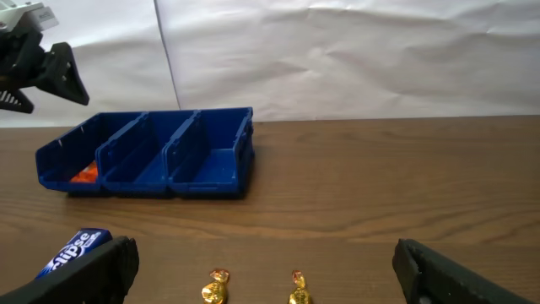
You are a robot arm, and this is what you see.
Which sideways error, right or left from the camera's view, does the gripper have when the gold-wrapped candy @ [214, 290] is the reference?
right

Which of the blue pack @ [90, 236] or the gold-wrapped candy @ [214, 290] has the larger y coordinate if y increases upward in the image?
the blue pack

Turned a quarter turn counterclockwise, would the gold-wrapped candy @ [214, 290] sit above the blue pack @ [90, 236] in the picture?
yes

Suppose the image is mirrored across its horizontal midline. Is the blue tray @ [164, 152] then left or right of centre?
left

